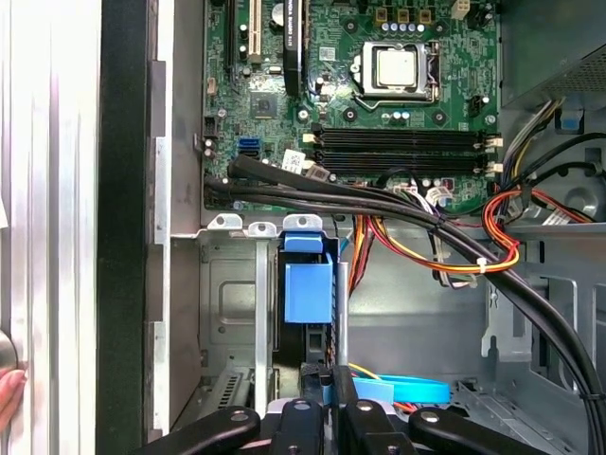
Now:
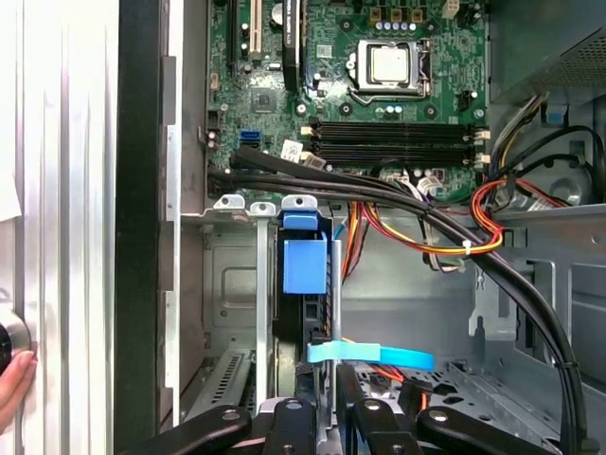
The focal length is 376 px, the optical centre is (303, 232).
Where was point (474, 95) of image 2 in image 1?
[486, 100]
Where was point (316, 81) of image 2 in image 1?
[319, 86]
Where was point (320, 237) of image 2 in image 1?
[325, 260]
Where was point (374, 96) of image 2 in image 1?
[380, 101]
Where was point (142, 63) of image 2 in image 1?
[128, 68]
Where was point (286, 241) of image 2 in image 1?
[287, 265]
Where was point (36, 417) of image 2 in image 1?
[23, 440]
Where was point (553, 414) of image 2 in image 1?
[573, 444]
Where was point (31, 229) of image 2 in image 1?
[18, 241]
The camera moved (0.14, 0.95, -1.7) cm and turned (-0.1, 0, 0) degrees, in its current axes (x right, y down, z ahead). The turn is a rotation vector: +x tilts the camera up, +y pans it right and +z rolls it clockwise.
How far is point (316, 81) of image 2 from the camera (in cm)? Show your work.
Same point in image 1: (319, 86)
Lens distortion: small
With the camera's turn undone = (319, 86) rotated by (0.1, 0, 0) degrees = (319, 85)
Disparity in y = 85 − 81 = 4 px, too small to triangulate
Estimated depth ≈ 32.3 cm
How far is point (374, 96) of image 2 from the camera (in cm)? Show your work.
Same point in image 1: (380, 101)
Lens distortion: small
With the camera's turn undone = (380, 101) rotated by (0.1, 0, 0) degrees = (380, 100)
Disparity in x = 380 − 374 = 6 px, too small to triangulate
Estimated depth ≈ 32.5 cm
